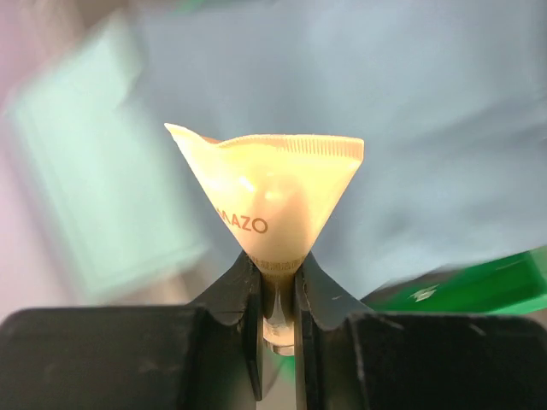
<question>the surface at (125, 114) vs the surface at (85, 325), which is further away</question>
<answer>The surface at (125, 114).</answer>
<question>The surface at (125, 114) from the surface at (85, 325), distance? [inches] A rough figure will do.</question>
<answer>12 in.</answer>
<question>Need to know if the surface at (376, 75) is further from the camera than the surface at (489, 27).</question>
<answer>Yes.</answer>
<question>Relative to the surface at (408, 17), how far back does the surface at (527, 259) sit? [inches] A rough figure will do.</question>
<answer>3 in.</answer>
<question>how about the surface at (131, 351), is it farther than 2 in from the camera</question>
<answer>No.</answer>
